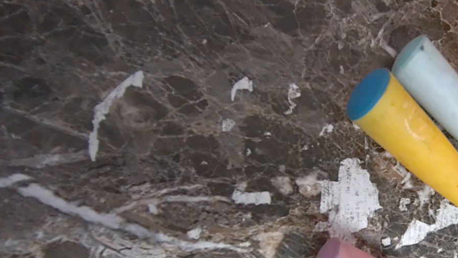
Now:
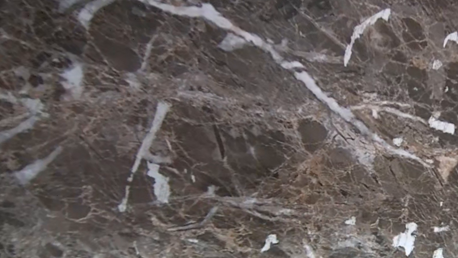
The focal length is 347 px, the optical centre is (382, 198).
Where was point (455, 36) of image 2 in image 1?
[246, 83]
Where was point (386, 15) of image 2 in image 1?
[138, 80]
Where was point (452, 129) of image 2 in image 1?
[268, 198]
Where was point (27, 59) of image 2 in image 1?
out of view
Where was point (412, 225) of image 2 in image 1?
out of view
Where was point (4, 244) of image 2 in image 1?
out of view
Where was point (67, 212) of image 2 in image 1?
out of view
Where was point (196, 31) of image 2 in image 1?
out of view
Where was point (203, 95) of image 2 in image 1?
out of view
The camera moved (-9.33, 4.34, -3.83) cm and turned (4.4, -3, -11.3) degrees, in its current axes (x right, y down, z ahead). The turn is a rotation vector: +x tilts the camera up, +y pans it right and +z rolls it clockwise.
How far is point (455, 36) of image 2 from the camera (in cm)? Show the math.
Match in image 1: (246, 83)
Lens distortion: small, but non-square pixels can throw off triangulation
Depth ≈ 21.6 cm
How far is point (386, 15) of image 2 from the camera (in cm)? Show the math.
Match in image 1: (138, 80)
Lens distortion: small, but non-square pixels can throw off triangulation
Depth ≈ 20.4 cm
